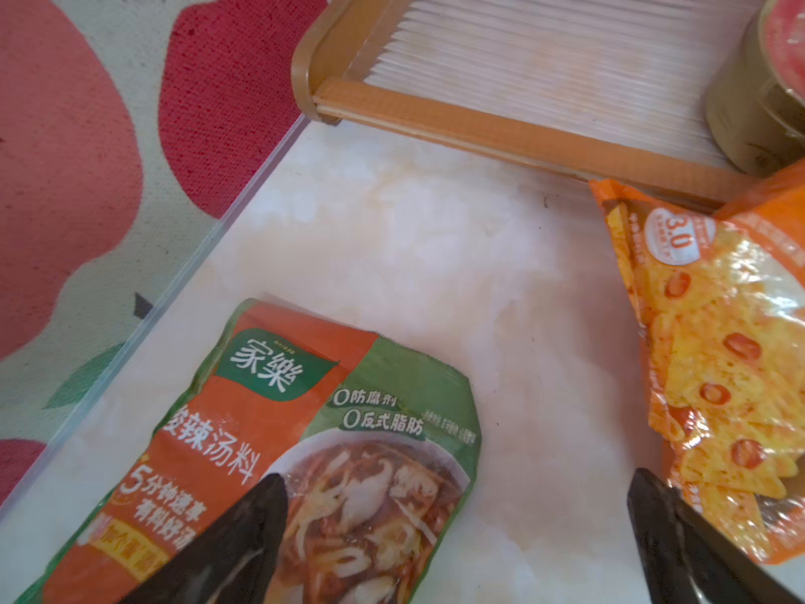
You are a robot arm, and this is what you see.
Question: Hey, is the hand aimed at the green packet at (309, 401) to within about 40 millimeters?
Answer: no

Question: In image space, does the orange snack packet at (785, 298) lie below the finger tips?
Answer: no

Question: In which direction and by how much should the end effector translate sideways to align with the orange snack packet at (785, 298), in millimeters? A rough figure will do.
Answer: 96 millimeters right

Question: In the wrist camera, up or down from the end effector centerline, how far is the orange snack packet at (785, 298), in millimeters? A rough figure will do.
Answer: 43 millimeters up

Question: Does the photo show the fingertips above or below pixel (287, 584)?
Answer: above

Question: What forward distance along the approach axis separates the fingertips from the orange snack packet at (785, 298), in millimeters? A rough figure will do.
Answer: 24 millimeters

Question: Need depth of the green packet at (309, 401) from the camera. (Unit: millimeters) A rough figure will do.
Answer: 132 millimeters

